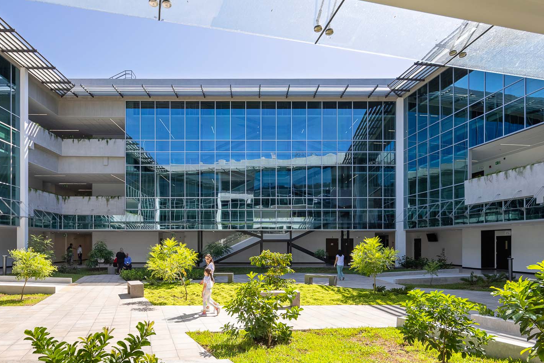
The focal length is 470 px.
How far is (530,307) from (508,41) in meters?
2.77

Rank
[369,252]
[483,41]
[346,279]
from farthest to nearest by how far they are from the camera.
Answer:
[346,279] > [369,252] > [483,41]

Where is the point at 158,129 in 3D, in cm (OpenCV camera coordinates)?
(-938, -425, 3857)

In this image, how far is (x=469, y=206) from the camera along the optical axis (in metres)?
29.8

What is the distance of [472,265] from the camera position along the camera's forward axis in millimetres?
33734

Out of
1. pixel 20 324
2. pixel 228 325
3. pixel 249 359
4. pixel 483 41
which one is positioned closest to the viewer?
pixel 483 41

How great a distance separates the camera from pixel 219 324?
12.8 m

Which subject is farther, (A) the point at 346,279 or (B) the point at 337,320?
(A) the point at 346,279

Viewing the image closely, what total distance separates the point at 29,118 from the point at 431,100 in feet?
101

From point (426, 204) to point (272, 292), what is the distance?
25793 millimetres

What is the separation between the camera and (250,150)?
128 feet

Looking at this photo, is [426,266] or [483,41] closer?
[483,41]

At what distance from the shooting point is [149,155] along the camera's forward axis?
3844 centimetres

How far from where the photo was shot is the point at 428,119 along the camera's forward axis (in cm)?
3533

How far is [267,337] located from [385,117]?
109 feet

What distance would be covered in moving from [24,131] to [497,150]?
31.2 meters

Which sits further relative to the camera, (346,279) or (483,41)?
(346,279)

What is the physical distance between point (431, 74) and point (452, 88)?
2.93 meters

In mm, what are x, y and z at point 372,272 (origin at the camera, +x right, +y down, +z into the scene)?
(4461, 4054, 21369)

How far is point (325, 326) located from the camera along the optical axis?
41.5 ft

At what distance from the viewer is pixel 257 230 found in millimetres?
38917

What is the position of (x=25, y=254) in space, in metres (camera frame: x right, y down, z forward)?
(-9.32, 2.77, 17.61)

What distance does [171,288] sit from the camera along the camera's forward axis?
2178 centimetres
